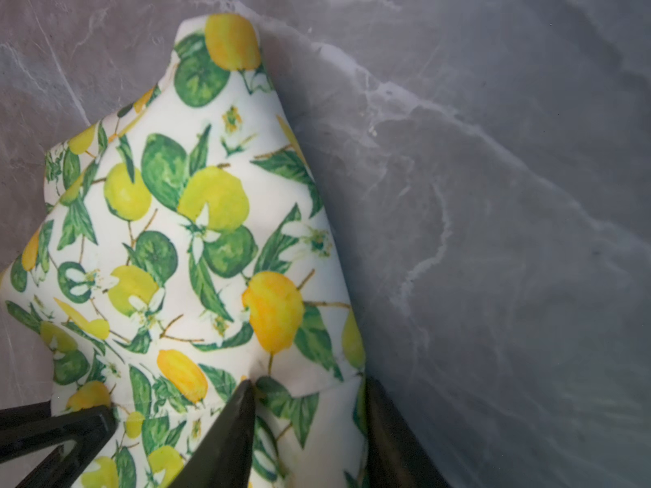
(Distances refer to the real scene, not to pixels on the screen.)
Prompt: Please compute the straight-line distance between pixel (514, 216) and pixel (259, 410).
Response: 9.5 cm

Prompt: Please compute the straight-line distance between pixel (431, 126) and pixel (10, 325).
Response: 36.6 cm

Prompt: Please compute the straight-line distance between pixel (384, 430) and pixel (32, 51).
Response: 36.4 cm

Prompt: Say the depth of pixel (10, 325).
Response: 23.2 cm

Prompt: Say whether pixel (70, 225) sits closer to the lens than pixel (32, 51) does.
Response: Yes

Prompt: Need depth of pixel (384, 430) from the camera.
Response: 7.2 cm

Prompt: Find the distance between pixel (259, 410) and the camera.
Response: 8.7 cm

Prompt: Give the depth of pixel (514, 216) relative to the camera.
Response: 8.3 cm

